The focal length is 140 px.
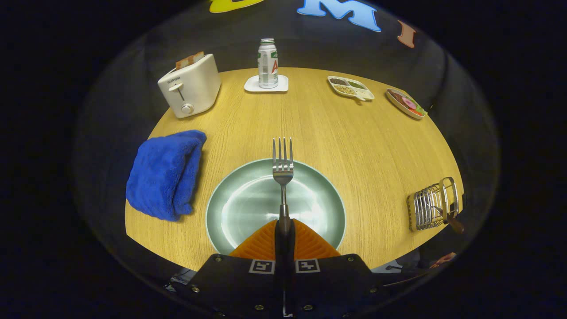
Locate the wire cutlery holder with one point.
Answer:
(432, 205)

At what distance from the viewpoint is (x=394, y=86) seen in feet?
1.73

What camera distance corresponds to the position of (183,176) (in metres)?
0.18

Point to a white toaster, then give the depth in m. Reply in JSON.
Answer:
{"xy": [191, 85], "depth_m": 0.219}

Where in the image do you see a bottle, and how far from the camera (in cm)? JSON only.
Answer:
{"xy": [268, 63], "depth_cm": 30.1}

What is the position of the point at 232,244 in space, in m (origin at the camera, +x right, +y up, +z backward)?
(-0.082, -0.142, -0.167)

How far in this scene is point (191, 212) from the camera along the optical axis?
193 mm

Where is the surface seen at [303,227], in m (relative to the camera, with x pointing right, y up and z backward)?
(0.015, -0.072, -0.123)

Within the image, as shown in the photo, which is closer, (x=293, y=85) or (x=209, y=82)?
(x=209, y=82)

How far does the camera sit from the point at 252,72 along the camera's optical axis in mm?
456

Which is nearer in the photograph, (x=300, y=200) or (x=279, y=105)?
(x=300, y=200)

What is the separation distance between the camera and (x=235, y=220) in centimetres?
19.0

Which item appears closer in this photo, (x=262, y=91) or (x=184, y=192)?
(x=184, y=192)

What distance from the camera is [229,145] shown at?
27.1 cm

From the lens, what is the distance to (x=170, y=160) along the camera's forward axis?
0.17 m

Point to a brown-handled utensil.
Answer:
(453, 221)

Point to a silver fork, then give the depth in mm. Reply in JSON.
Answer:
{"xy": [282, 163], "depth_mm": 173}

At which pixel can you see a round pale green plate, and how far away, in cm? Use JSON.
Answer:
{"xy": [234, 208], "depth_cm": 19.9}

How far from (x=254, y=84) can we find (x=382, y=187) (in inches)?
18.84

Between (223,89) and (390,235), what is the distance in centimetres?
63.9

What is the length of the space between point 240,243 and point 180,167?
0.16m

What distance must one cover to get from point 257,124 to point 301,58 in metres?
0.46

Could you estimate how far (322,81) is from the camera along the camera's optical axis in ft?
1.45
